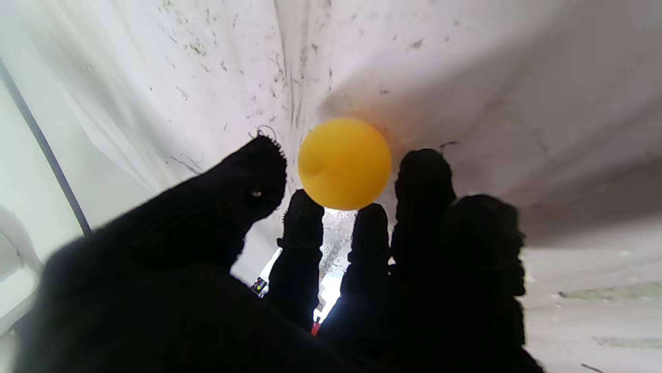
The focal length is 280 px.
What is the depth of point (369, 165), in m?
0.11
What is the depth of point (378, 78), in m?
0.10
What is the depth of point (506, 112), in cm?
8.8
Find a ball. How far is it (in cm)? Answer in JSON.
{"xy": [343, 152], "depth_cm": 10.7}
